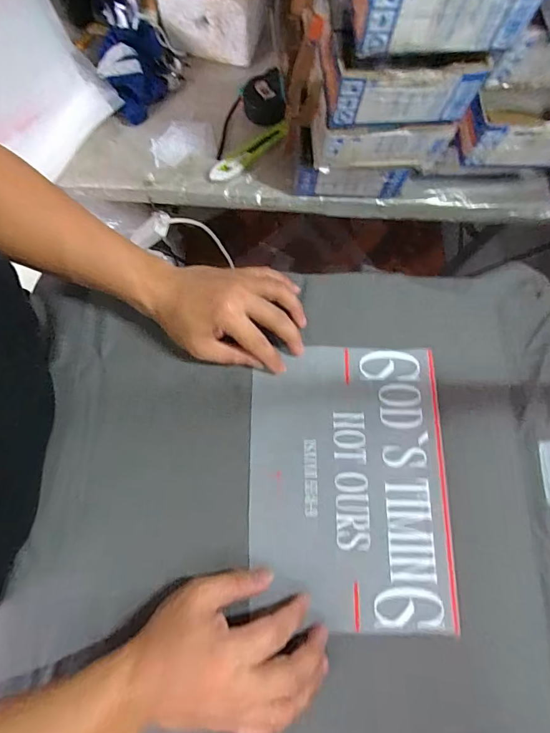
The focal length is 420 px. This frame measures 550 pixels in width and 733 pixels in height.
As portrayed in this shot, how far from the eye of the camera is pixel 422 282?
0.455 meters

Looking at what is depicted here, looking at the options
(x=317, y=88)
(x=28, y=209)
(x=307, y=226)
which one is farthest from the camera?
(x=307, y=226)

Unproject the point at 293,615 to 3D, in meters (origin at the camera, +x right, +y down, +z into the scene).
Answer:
(0.015, 0.197, 0.382)

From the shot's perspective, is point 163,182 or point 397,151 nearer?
point 397,151

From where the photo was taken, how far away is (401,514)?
0.421 meters

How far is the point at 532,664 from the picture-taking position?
0.414m

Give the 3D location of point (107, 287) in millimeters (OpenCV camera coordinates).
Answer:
(-160, -79, 393)

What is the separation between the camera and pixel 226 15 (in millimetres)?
564

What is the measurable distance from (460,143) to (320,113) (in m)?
0.182

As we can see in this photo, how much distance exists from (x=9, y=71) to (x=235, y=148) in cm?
32.1

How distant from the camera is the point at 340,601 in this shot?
0.407m

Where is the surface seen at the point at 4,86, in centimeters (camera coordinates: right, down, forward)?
(-36.4, -37.9, 50.9)

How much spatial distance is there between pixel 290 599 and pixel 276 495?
8.2cm

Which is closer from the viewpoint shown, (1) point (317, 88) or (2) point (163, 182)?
(1) point (317, 88)

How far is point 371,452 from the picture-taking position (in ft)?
1.404

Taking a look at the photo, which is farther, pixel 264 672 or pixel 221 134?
pixel 221 134

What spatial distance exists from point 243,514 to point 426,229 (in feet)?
4.057

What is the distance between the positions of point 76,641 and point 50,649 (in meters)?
0.021

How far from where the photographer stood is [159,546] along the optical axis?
420mm

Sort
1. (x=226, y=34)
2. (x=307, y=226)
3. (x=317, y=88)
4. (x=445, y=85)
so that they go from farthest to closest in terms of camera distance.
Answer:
(x=307, y=226) → (x=226, y=34) → (x=317, y=88) → (x=445, y=85)

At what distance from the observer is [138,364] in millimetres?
443

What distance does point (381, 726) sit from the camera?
0.409m

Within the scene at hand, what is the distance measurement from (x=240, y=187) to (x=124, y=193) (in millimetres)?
184
